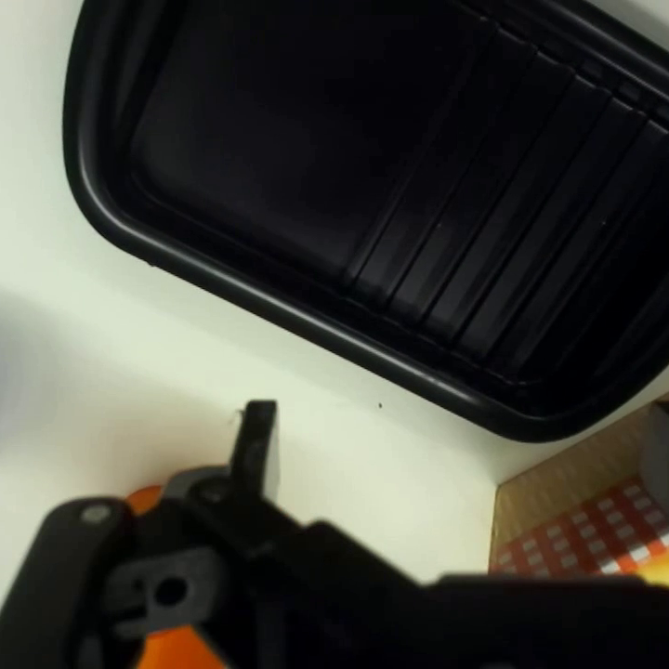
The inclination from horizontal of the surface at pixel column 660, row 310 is 44 deg.
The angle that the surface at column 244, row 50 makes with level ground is 2 deg.
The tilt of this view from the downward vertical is 19 deg.
